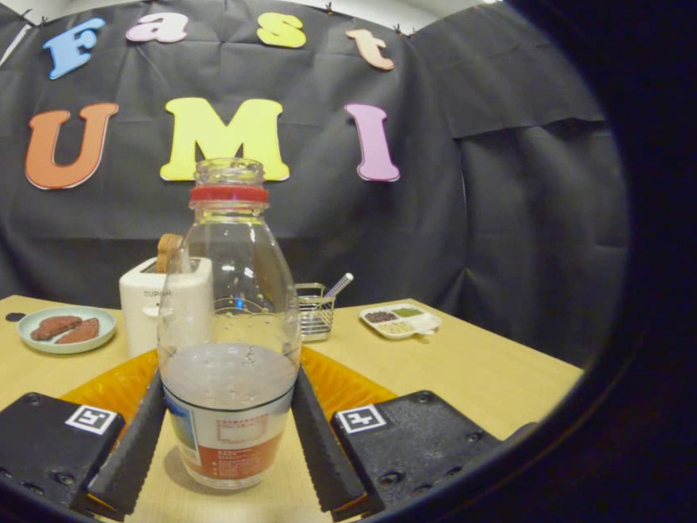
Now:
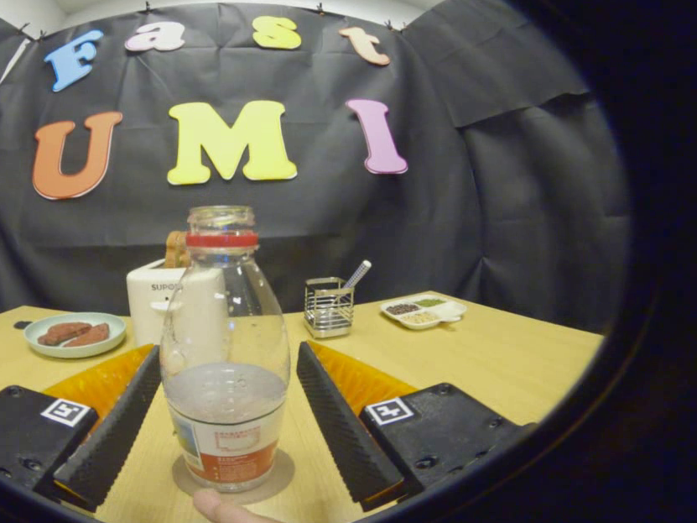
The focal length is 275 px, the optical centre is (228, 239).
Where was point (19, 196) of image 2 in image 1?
[11, 184]
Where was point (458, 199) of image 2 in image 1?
[447, 209]
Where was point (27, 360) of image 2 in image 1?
[21, 356]
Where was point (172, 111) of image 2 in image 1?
[169, 105]
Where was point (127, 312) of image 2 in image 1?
[117, 309]
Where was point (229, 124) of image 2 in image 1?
[225, 122]
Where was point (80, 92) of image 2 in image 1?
[77, 81]
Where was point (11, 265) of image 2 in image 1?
[1, 254]
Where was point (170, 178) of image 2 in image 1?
[163, 173]
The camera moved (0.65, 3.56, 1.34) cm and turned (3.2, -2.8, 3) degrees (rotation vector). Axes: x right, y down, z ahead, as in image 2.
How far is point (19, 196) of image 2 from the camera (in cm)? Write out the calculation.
In image 1: (11, 184)
Lens distortion: too large to triangulate
Estimated depth ≈ 69.1 cm
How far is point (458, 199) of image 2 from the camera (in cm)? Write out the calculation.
In image 1: (447, 209)
Lens distortion: too large to triangulate
Estimated depth ≈ 68.4 cm
